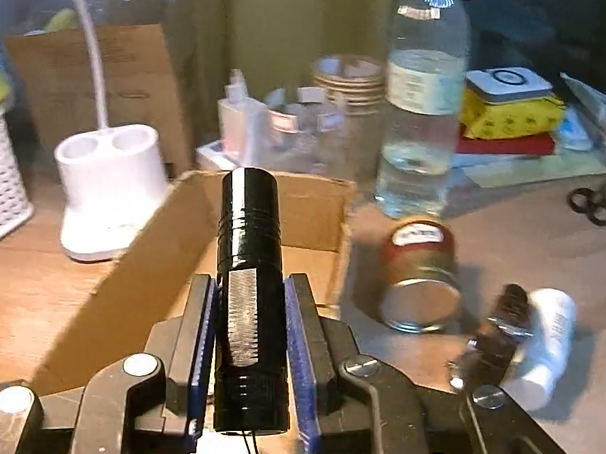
To correct an aim that landed on the black flashlight when the white tube was the target, which way in the image should it move, right or left? Answer: right
If a cursor that belongs on the white tube sat on the black flashlight instead, which way would it be off, right or left? Answer: left
In which direction, left or right, would the box at (x=119, y=282) travel across the frame if it were brought toward the middle? Answer: right
